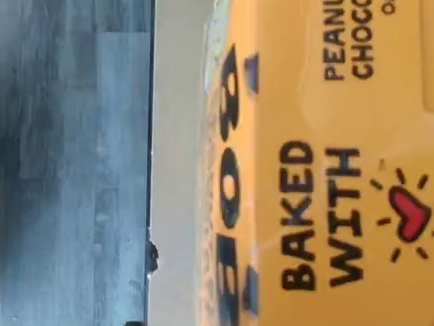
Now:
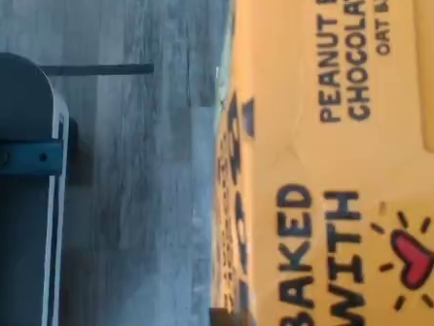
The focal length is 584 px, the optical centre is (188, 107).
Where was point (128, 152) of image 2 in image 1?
[29, 79]
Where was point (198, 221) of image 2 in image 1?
[102, 150]
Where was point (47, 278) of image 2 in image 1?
out of view
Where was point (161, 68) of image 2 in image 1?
out of view
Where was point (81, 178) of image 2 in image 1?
out of view
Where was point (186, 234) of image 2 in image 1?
[89, 163]
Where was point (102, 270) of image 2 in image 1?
[1, 200]
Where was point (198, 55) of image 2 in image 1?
out of view
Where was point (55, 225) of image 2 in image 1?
out of view
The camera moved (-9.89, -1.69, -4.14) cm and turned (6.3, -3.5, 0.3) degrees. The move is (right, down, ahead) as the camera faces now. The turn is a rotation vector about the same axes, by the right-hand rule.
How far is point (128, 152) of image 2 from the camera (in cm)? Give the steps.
Match in image 1: (29, 79)
Lens distortion: small
Corrected for the turn = (29, 79) rotated by (-6.3, 3.5, -0.3) degrees = (67, 144)
Shift in x = 67 − 128 = -61 px
Pixels from centre = 67 − 188 = -121 px
Depth = (focal length × move right − pixels from centre × move ahead) / shift = (584 × (-9.89) − (-121) × (-4.14)) / (-61) = (-5775.76 − 500.94) / (-61) = -6276.7 / (-61) = 102.9 cm
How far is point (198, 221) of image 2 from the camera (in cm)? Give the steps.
Match in image 1: (102, 150)
Lens distortion: small
Corrected for the turn = (102, 150) rotated by (-6.3, 3.5, -0.3) degrees = (138, 215)
Shift in x = 138 − 198 = -60 px
Pixels from centre = 138 − 188 = -50 px
Depth = (focal length × move right − pixels from centre × move ahead) / shift = (584 × (-9.89) − (-50) × (-4.14)) / (-60) = (-5775.76 − 207) / (-60) = -5982.76 / (-60) = 99.7 cm
